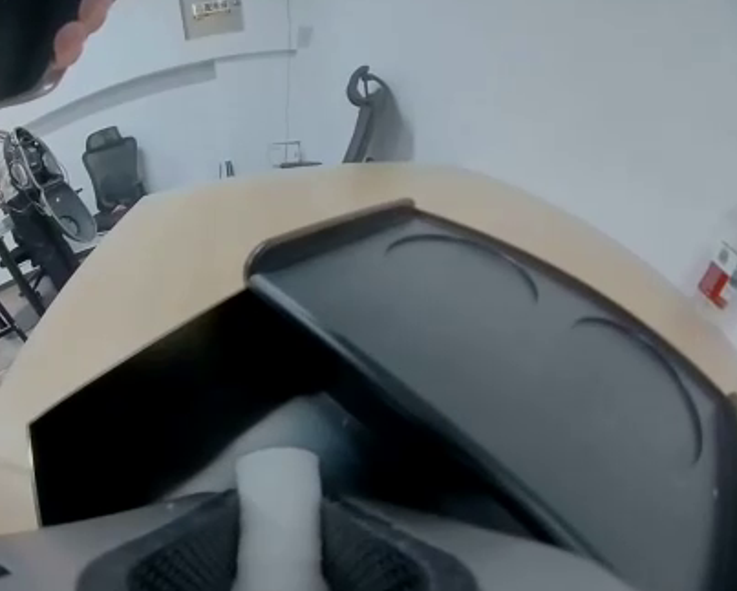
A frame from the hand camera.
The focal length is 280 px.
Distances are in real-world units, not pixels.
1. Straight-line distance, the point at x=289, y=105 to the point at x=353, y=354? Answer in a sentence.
Going straight from the point at x=289, y=105 to the point at x=353, y=354 covers 110.5 inches.
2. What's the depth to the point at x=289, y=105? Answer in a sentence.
The point at x=289, y=105 has a depth from the camera of 88.0 inches.
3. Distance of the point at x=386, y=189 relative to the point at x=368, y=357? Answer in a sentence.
The Euclidean distance from the point at x=368, y=357 to the point at x=386, y=189 measures 21.1 inches.
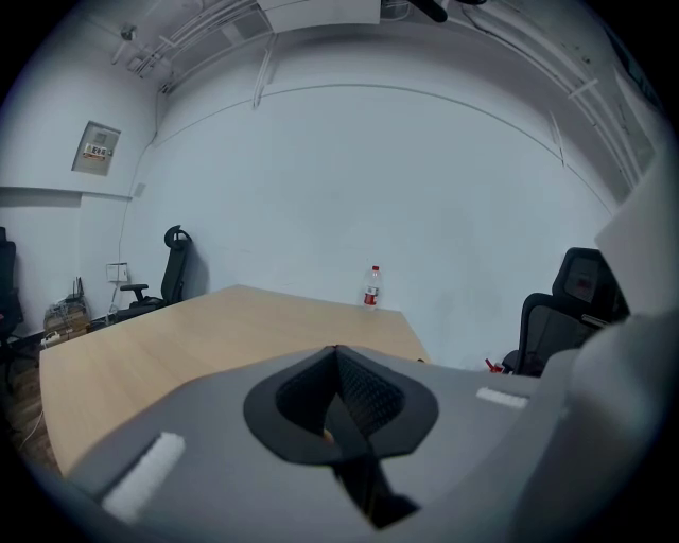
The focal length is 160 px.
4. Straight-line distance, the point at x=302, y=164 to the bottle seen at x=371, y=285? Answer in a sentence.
Going straight from the point at x=302, y=164 to the bottle seen at x=371, y=285 covers 30.3 inches.
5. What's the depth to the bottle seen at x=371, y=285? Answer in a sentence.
The bottle seen at x=371, y=285 has a depth from the camera of 30.5 inches.
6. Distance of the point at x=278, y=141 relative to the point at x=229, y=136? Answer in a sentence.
The Euclidean distance from the point at x=229, y=136 to the point at x=278, y=141 measures 18.5 inches.
